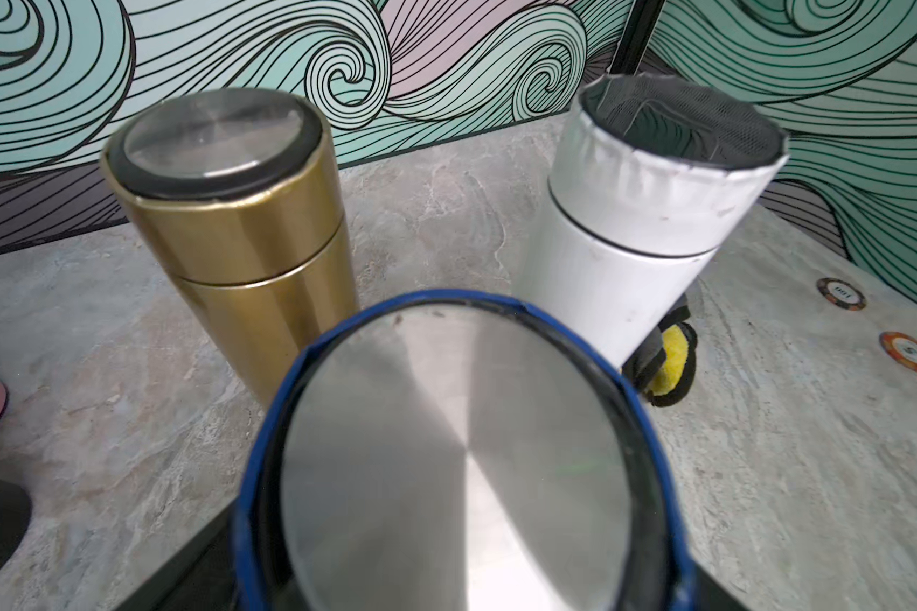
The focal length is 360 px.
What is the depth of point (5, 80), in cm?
32.5
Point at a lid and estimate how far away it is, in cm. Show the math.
Position in the image: (220, 143)
Edges: (113, 145), (318, 142)
Size in pixels = √((318 − 113)² + (145 − 142)²) = 205 px
Actual size ≈ 5.6 cm
Distance from the camera = focal length × actual size / size in pixels = 360 × 5.6 / 205 = 9.8 cm
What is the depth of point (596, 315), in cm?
14.1
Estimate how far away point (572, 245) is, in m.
0.129
